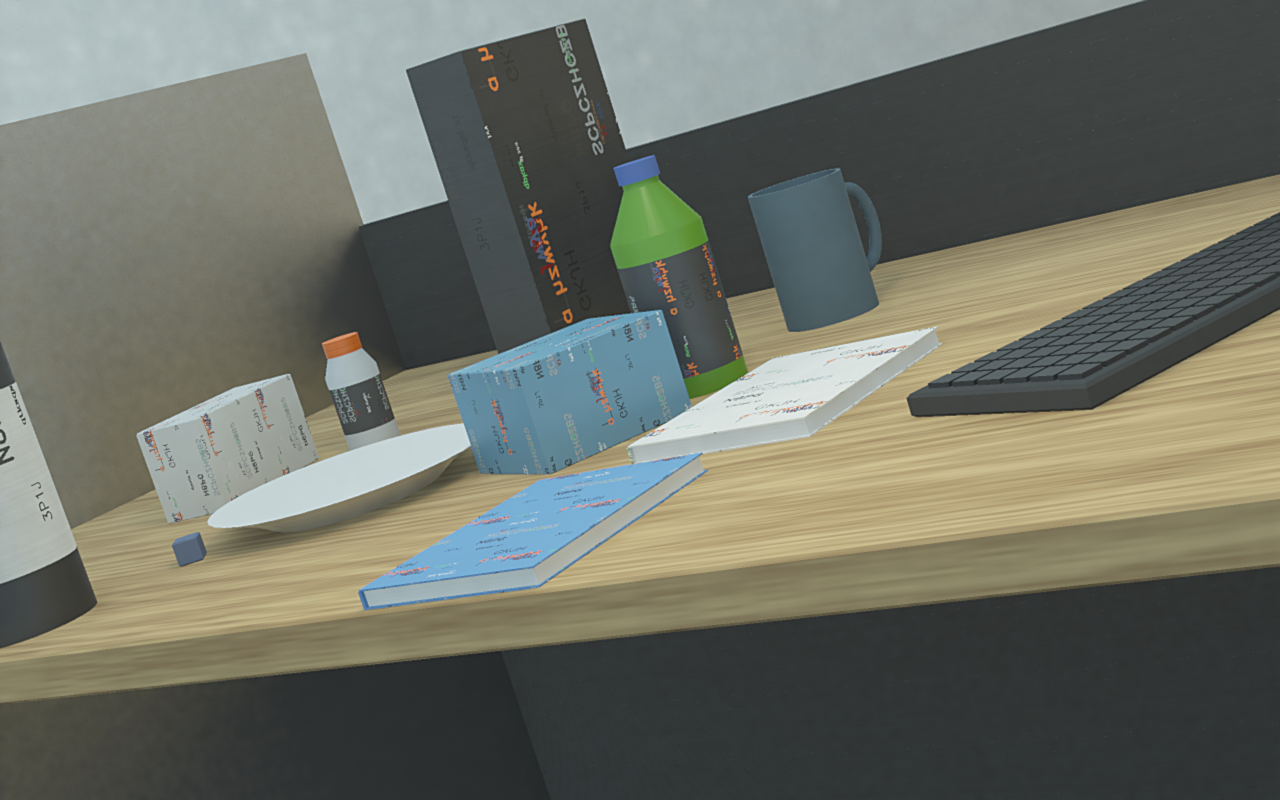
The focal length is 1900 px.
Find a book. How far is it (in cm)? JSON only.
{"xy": [786, 397], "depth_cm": 115.4}
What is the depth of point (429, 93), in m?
1.474
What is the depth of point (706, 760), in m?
1.962
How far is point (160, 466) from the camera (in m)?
1.478
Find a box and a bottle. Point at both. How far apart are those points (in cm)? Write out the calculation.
Box: pixel (529, 176), depth: about 149.4 cm
Bottle: pixel (358, 393), depth: about 154.2 cm
Offset in the image plane: about 22.2 cm
Depth offset = 154.2 - 149.4 = 4.8 cm
Straight-line distance = sqrt(offset in the image plane^2 + depth offset^2) = sqrt(22.2^2 + 4.8^2) = 22.7 cm
